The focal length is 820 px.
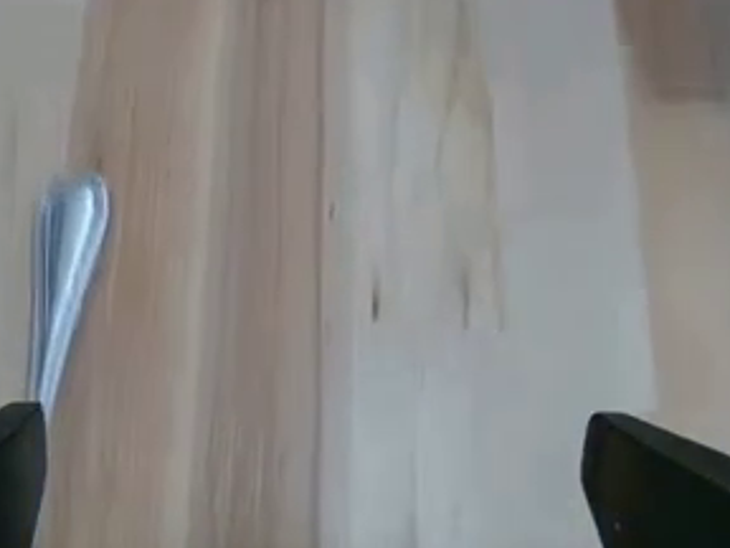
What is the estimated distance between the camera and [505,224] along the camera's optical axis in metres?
0.259

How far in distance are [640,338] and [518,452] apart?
52mm

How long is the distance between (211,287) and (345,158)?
59 mm

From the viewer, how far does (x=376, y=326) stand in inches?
9.44

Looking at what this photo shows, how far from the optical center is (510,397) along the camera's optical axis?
0.240 metres

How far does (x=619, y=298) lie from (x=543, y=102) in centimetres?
6.7

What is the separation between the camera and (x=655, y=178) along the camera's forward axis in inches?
10.78

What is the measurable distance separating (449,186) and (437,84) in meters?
0.036

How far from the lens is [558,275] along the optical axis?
256 mm

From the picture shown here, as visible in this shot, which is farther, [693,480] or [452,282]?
[452,282]

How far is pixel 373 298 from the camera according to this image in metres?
0.243

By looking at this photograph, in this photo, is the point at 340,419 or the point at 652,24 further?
the point at 652,24

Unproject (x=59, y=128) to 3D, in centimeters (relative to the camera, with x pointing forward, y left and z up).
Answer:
(24.3, 9.3, 4.5)

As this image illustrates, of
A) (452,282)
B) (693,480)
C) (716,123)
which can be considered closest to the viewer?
(693,480)

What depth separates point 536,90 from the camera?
0.278 m

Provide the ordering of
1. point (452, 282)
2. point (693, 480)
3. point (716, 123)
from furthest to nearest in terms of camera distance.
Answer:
point (716, 123)
point (452, 282)
point (693, 480)

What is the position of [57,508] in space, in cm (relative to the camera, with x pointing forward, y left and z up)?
(20.5, 8.1, -6.2)

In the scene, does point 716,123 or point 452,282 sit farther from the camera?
point 716,123

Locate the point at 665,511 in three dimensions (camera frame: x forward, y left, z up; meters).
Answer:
(0.093, -0.032, -0.025)

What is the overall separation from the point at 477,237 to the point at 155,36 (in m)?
0.119

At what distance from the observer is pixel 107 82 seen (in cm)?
25.2

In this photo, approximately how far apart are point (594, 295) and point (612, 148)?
0.051 m

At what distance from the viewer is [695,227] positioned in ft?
0.886
